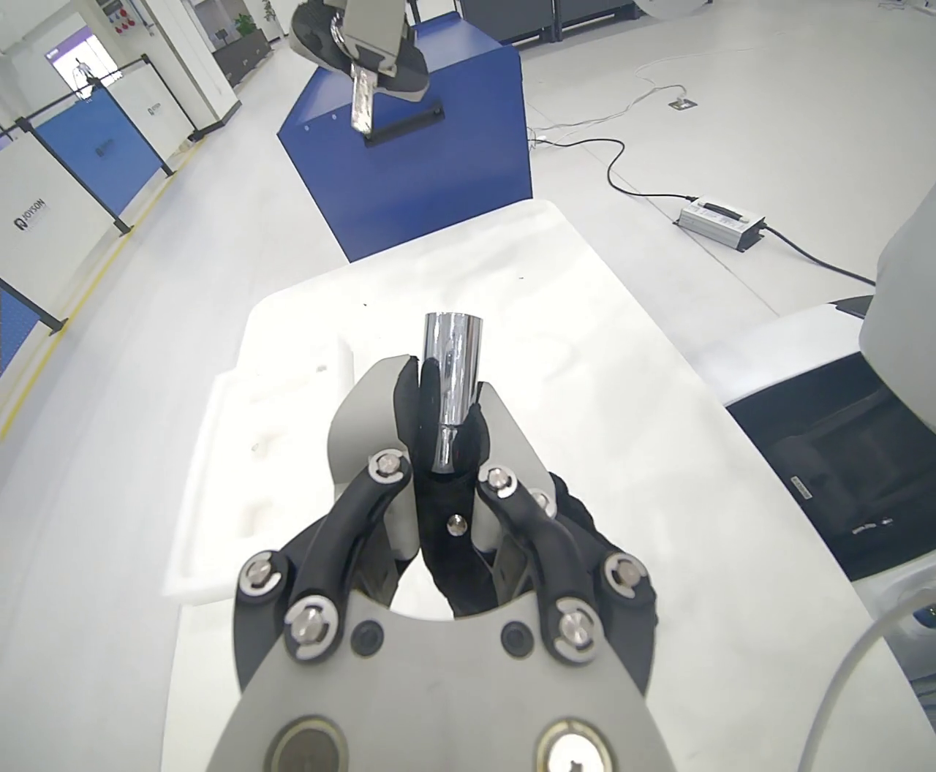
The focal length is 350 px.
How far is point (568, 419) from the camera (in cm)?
36.6
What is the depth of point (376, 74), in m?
0.13
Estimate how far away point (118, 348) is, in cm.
200.2
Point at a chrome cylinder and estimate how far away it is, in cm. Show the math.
Position in the image: (453, 336)
Opposite edges: (443, 473), (454, 312)
Size in the image = sqrt((454 - 443)^2 + (473 - 312)^2) = 161 px
Physical size ≈ 5.1 cm
Depth = focal length * physical size / size in the image = 350 * 5.1 / 161 = 11.1 cm
